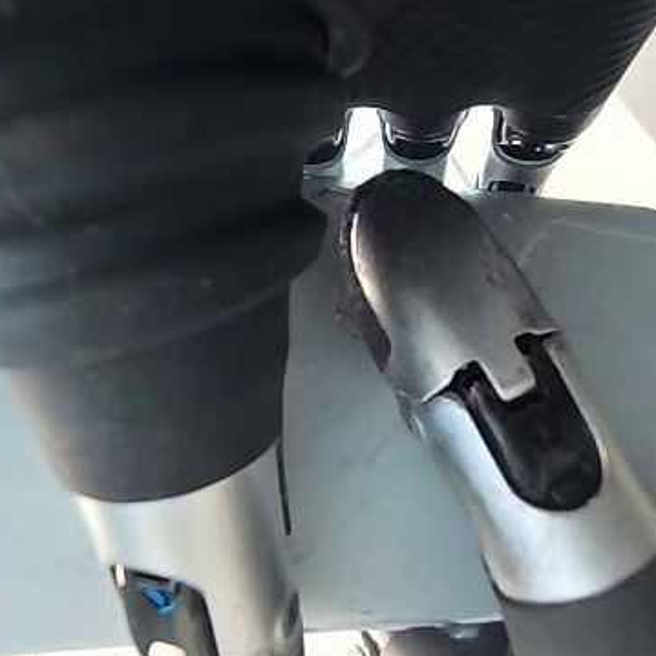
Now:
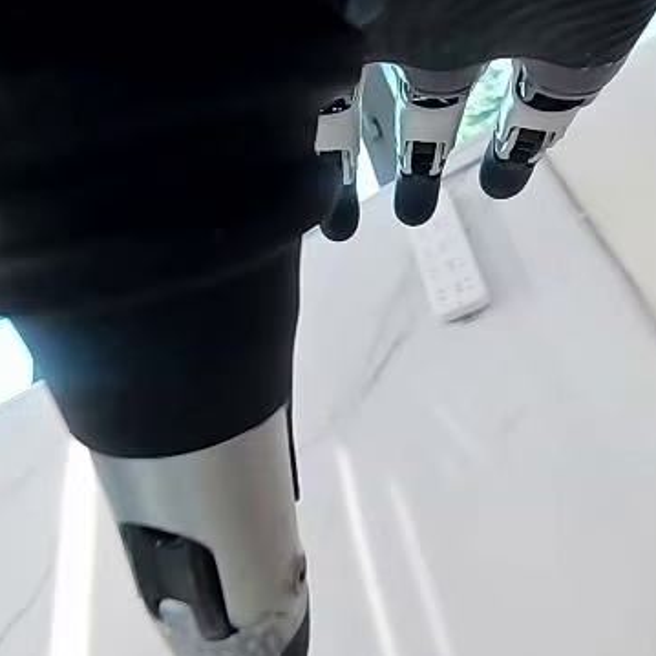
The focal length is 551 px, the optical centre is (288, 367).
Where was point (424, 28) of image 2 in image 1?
on the gripper
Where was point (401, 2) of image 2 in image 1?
on the gripper
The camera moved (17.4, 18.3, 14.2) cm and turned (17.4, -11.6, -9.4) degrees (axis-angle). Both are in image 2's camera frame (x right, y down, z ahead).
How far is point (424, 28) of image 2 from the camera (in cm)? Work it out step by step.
Match in image 1: it moves with the camera, so can't triangulate
Estimated depth ≈ 7.6 cm
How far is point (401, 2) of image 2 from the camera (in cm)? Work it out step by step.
Match in image 1: it moves with the camera, so can't triangulate
Estimated depth ≈ 7.0 cm
